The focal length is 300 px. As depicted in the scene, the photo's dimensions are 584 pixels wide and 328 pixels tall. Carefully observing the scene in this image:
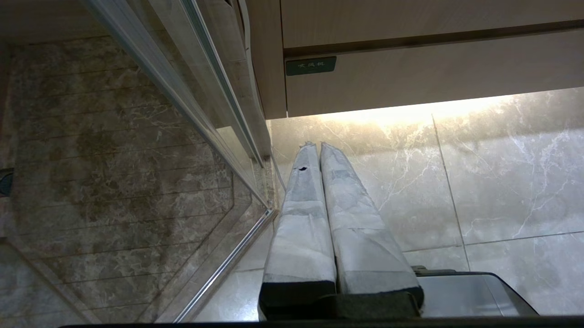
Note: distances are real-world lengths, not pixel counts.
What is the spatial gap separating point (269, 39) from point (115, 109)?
28.75 inches

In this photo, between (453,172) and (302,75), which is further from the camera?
(453,172)

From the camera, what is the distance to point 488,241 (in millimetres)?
875

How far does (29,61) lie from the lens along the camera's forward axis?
1.01 meters

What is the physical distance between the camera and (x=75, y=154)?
92.7 centimetres

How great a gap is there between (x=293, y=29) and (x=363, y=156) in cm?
56.6

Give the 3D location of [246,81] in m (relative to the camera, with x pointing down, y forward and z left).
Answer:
(-0.153, 0.492, 0.075)

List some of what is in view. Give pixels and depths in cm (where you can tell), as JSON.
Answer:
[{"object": "glass screen", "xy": [114, 182]}, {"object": "pale floor", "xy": [501, 182], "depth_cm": 91.6}]

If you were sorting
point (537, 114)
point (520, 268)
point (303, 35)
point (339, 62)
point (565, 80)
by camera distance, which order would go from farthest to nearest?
1. point (537, 114)
2. point (520, 268)
3. point (565, 80)
4. point (339, 62)
5. point (303, 35)

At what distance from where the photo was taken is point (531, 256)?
86.5 centimetres

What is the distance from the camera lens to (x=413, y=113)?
0.97m

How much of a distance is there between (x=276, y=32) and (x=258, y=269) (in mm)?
647

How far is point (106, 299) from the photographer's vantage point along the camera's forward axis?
82.0 centimetres

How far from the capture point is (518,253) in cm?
86.7

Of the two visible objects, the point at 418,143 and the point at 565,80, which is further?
the point at 418,143

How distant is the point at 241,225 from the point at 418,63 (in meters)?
0.61

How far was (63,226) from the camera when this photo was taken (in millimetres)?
873

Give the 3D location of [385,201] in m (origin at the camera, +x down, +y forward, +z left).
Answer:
(0.087, 0.906, -0.289)
